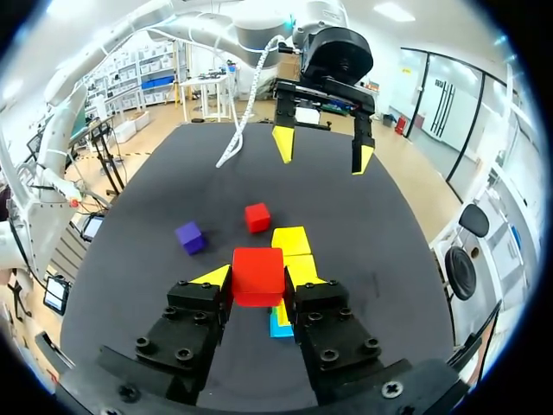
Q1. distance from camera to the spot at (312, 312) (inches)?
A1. 2.5 inches.

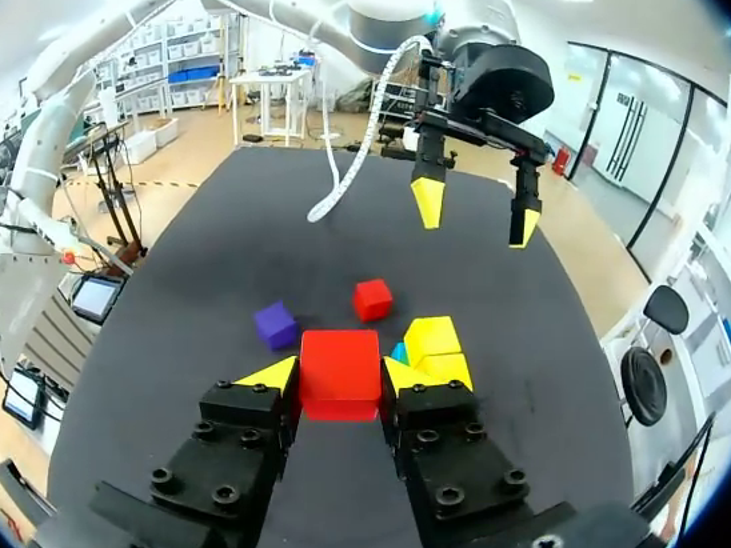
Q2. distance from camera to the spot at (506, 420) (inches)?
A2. 9.1 inches.

